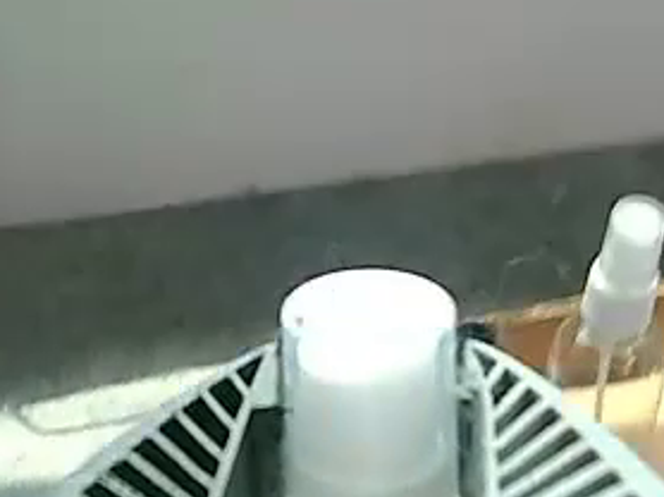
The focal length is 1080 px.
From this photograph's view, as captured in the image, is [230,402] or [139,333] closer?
[230,402]

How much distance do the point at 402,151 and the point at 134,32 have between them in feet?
0.490

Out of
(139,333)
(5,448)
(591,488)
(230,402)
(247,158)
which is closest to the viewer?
(591,488)

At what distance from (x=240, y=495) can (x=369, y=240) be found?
405mm

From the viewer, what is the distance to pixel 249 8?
51.6 centimetres

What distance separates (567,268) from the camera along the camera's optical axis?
490 millimetres

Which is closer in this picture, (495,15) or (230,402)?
(230,402)

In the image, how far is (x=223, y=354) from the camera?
0.483 meters

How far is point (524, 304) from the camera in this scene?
0.470 metres

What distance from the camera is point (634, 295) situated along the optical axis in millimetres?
348

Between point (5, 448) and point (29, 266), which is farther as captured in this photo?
point (29, 266)

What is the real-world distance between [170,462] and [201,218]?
435 millimetres

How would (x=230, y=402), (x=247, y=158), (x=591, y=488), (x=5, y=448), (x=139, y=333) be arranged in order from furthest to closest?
(x=247, y=158)
(x=139, y=333)
(x=5, y=448)
(x=230, y=402)
(x=591, y=488)

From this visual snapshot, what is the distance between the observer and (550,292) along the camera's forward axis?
1.562 feet

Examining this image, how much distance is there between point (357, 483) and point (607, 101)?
19.01 inches

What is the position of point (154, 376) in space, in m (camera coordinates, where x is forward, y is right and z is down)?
(0.479, -0.079, 0.056)

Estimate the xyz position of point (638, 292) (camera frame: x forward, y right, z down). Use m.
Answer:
(0.347, 0.099, 0.014)

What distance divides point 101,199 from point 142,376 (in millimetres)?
126

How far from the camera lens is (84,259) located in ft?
1.753

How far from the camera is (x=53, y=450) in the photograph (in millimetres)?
458

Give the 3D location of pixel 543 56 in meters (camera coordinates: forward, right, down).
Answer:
(0.550, 0.108, -0.099)

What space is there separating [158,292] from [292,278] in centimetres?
6.4

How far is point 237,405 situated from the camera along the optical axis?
0.128 meters
